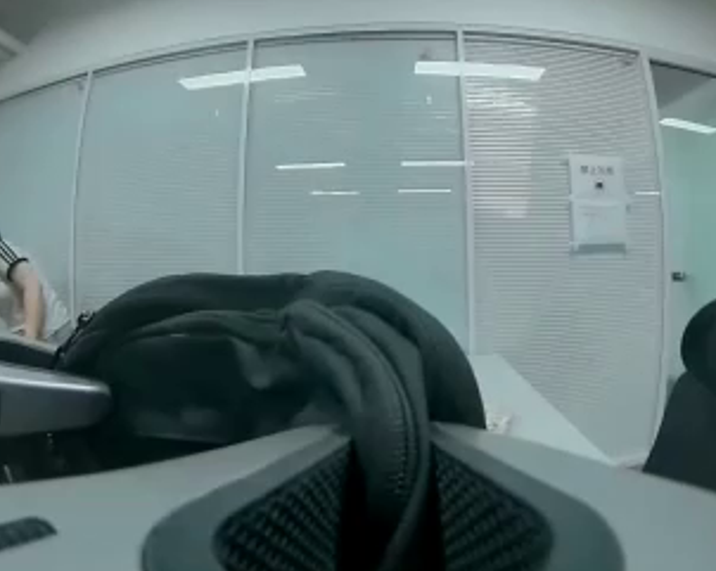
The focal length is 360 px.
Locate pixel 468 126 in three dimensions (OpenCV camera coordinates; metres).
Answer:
(0.523, -0.758, 1.540)

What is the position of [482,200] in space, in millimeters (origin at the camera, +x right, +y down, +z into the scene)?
(581, -396, 1561)

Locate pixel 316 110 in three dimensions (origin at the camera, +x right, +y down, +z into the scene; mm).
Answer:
(-213, -851, 1607)

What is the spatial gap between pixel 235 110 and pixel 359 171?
72.5cm

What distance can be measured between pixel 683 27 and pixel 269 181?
105.57 inches

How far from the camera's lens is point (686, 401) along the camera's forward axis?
45.0 cm

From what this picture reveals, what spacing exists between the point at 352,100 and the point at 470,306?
1146 mm

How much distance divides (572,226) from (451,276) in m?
0.653

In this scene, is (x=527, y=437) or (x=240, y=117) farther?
(x=240, y=117)

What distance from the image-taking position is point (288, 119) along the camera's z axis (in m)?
1.624

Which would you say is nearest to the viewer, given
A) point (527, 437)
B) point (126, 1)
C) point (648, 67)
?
point (527, 437)

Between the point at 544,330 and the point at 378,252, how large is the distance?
2.901 feet

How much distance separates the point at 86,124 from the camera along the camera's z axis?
173.5 centimetres

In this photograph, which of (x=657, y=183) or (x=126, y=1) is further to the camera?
(x=126, y=1)

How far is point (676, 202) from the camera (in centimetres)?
148.1

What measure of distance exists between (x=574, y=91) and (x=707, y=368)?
1675 millimetres

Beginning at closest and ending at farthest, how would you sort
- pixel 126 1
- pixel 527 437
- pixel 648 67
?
pixel 527 437 → pixel 648 67 → pixel 126 1

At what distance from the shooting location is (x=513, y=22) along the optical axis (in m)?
1.473

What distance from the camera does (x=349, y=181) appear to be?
5.301 feet

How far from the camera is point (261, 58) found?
63.59 inches

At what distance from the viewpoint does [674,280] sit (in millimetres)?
1526

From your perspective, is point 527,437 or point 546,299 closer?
point 527,437

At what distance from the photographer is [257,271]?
1.687 metres
